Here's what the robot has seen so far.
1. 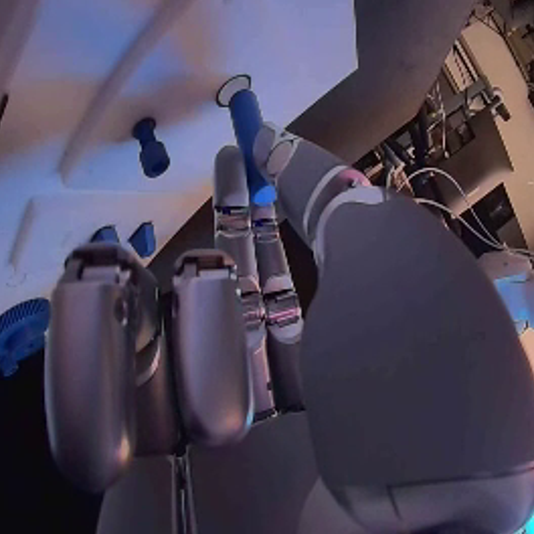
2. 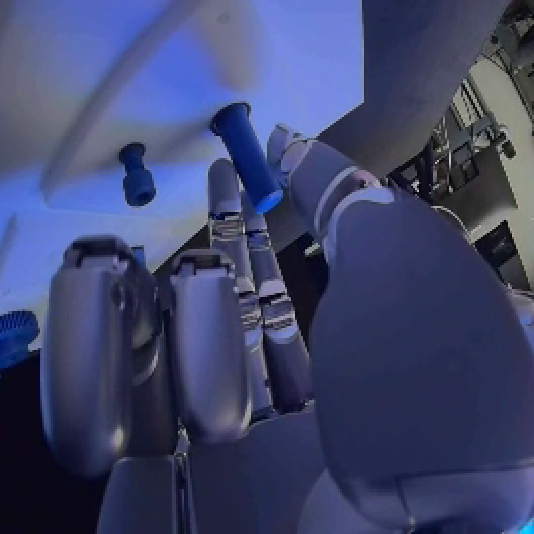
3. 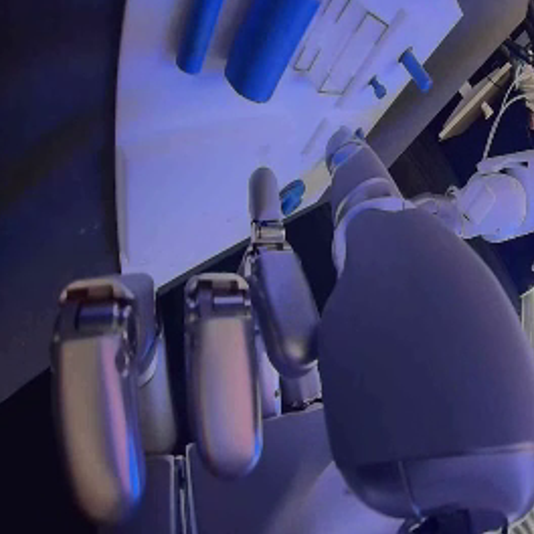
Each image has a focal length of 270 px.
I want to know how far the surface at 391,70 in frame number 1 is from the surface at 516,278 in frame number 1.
Approximately 339 millimeters.

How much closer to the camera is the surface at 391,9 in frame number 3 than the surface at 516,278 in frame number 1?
139 millimeters.

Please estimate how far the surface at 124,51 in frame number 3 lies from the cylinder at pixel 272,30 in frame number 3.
Approximately 72 millimeters.

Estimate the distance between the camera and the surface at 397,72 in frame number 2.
Approximately 186 millimeters.

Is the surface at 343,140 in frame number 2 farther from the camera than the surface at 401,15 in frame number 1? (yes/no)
Yes.

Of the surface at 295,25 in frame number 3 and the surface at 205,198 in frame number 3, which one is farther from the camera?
The surface at 205,198 in frame number 3.

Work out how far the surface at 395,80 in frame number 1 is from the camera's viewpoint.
Approximately 280 millimeters.

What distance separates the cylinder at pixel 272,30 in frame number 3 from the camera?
Approximately 116 millimeters.

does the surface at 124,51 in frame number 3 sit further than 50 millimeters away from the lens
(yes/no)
Yes.

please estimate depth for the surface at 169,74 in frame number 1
Approximately 101 millimeters.

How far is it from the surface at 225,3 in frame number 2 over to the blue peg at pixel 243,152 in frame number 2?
Approximately 57 millimeters.

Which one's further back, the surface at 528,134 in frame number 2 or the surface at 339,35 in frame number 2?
The surface at 528,134 in frame number 2.

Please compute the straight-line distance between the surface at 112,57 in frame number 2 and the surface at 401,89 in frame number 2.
Approximately 249 millimeters.

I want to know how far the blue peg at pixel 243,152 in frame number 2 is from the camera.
Approximately 126 millimeters.

